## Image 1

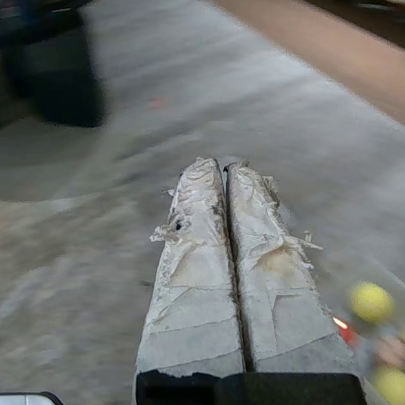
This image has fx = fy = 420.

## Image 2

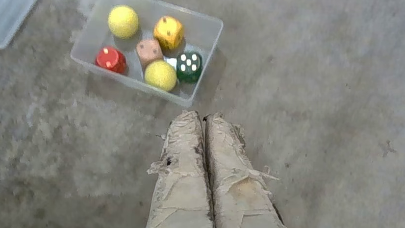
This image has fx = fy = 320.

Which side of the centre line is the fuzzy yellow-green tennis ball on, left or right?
left
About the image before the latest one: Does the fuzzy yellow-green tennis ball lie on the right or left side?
right
